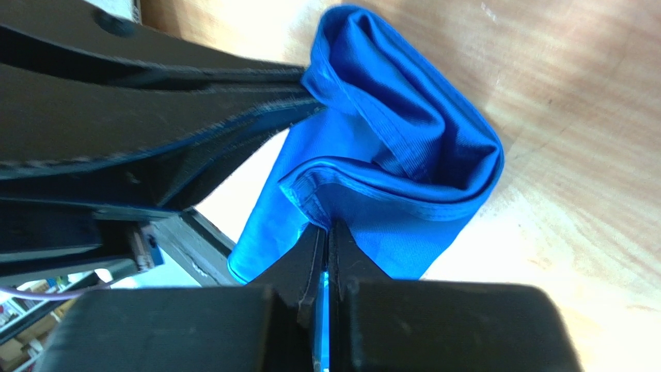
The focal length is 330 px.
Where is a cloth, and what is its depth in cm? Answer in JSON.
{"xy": [389, 166], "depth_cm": 13.0}
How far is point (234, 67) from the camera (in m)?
0.107
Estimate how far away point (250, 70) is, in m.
0.111
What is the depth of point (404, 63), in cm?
11.6
